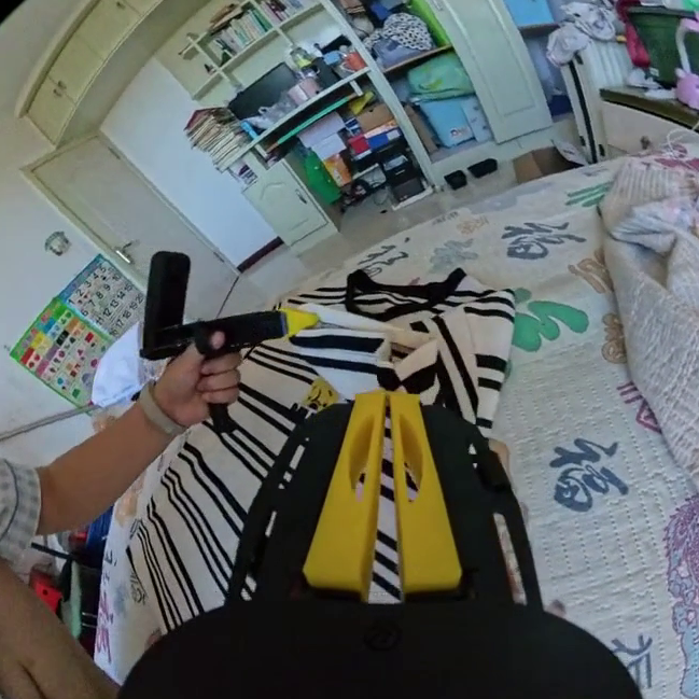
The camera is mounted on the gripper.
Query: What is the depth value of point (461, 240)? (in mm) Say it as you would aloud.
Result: three hundred ninety-four millimetres
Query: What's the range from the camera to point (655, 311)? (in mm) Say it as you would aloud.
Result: one hundred forty millimetres
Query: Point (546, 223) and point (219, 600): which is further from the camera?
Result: point (546, 223)
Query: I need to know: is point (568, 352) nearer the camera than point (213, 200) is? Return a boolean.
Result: true
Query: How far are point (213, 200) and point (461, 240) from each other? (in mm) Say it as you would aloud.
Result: two thousand three hundred ninety-six millimetres
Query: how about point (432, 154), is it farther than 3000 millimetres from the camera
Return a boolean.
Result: false
